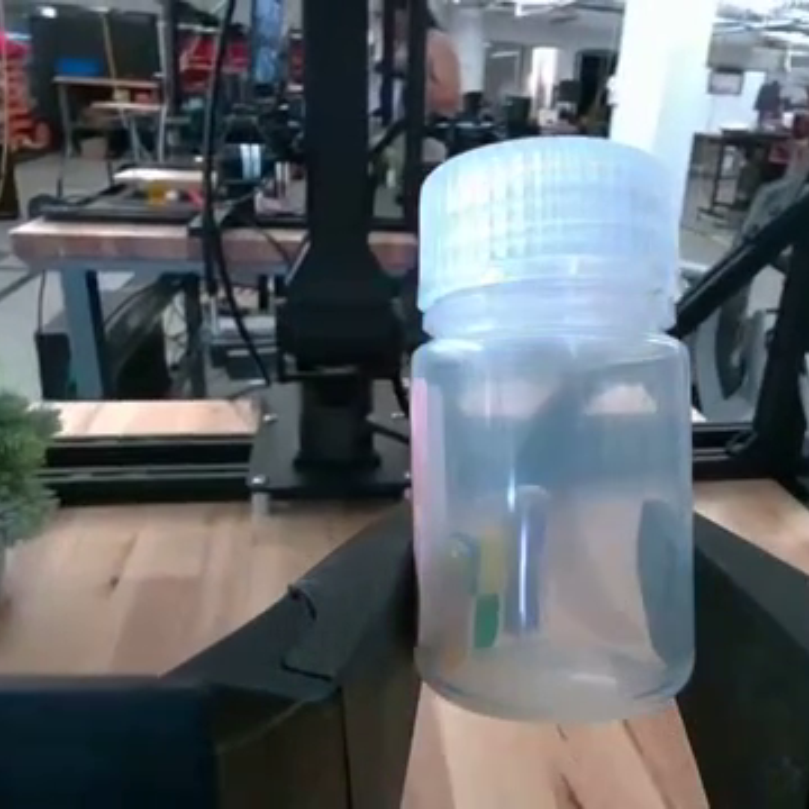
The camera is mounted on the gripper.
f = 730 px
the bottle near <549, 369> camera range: 7.9 centimetres.
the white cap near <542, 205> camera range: 8.2 centimetres.
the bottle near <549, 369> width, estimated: 3.3 centimetres.
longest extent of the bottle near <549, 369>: 6.4 centimetres.
